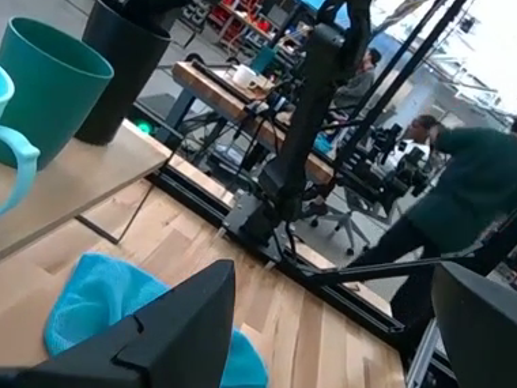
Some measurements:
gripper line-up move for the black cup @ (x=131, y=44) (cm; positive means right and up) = [-17.1, 5.8]
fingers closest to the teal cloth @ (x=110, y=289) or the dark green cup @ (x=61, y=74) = dark green cup
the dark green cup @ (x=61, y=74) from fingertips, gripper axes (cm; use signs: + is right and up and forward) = [-18.5, 3.7, 23.3]
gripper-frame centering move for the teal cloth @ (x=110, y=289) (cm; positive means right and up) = [-22.0, -19.3]
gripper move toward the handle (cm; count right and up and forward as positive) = [-16.5, 0.0, 14.2]
